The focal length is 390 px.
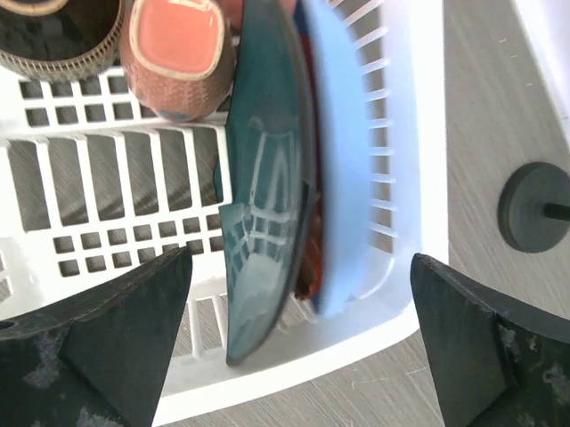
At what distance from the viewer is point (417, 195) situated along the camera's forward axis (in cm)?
24.1

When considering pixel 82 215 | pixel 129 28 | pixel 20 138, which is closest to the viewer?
pixel 129 28

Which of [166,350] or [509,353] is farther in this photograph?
[166,350]

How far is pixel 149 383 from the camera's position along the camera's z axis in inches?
4.52

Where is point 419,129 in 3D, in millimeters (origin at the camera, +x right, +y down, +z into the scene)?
(82, -51, 230)

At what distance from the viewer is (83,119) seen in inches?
12.08

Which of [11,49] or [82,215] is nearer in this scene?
[11,49]

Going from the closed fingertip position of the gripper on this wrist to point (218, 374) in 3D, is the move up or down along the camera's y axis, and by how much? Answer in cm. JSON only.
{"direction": "down", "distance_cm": 7.8}

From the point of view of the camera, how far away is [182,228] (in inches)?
13.31

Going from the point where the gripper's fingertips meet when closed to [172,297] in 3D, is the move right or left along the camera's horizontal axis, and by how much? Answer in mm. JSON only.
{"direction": "left", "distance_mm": 43}

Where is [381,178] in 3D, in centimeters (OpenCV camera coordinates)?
(7.0, -2.5, 27.4)

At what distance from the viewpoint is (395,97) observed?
0.246m

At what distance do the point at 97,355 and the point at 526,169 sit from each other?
1.545 ft

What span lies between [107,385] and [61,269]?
0.877ft

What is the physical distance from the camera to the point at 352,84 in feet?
0.546

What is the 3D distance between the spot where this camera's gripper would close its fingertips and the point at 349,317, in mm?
130

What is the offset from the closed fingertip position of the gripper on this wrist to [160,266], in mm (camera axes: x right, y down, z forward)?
(-44, -1, -25)

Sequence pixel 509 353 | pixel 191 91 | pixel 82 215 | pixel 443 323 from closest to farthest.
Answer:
1. pixel 509 353
2. pixel 443 323
3. pixel 191 91
4. pixel 82 215

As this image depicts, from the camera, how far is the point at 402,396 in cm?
43.9

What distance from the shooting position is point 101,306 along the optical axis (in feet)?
0.297

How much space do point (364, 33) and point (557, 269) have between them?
1.346 ft

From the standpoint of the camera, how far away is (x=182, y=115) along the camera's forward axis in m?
0.275

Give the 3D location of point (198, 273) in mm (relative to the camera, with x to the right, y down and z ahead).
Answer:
(-76, 53, 344)

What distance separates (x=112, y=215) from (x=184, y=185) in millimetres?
63

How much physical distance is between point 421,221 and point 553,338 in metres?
0.184

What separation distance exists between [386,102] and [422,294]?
163 millimetres
